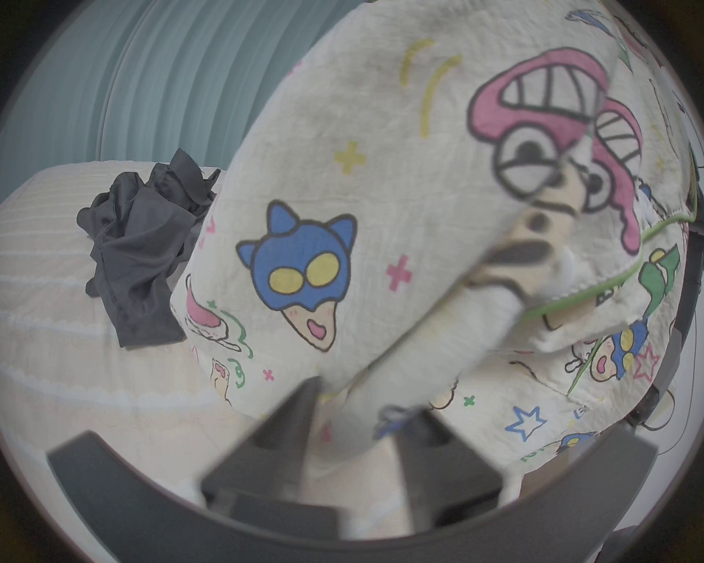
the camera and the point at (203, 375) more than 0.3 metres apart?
no
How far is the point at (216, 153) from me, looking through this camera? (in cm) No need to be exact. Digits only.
92
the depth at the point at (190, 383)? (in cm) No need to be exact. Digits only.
13
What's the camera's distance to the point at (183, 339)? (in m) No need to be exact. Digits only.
0.16
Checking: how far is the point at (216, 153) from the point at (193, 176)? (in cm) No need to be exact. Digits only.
115
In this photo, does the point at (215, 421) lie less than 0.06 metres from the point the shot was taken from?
no
